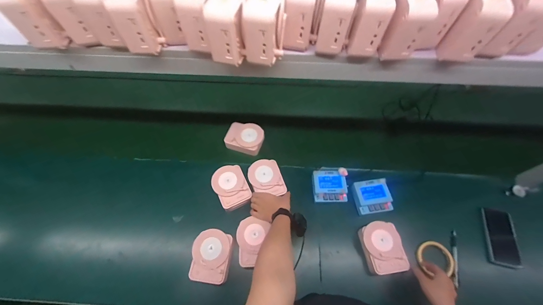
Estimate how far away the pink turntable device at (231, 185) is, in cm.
73.2
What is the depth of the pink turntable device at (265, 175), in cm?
73.6
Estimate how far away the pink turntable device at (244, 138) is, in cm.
84.3
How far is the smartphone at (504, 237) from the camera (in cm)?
69.3
